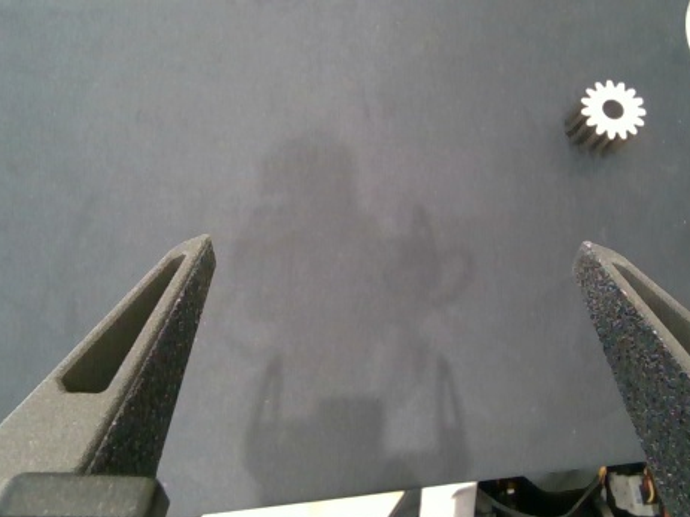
For my lab report, what is the width of the gear at (604, 121)?
Answer:
40 mm
How far from the camera would you say the gear at (604, 121) is?
Answer:
315 mm
